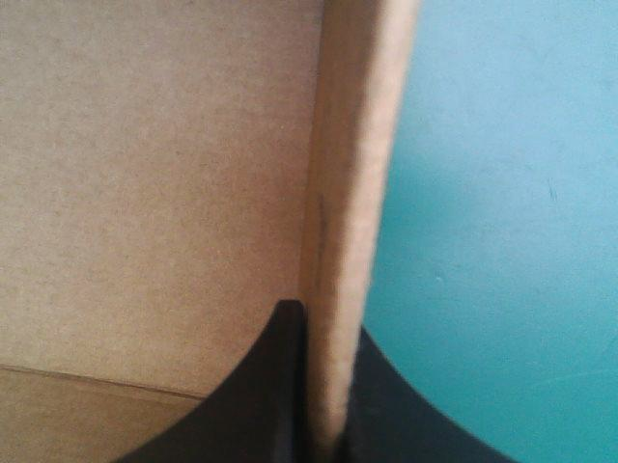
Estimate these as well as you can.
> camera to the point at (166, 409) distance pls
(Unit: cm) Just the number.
18.1
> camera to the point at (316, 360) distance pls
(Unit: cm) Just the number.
9.2
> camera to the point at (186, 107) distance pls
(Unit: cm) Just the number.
17.0
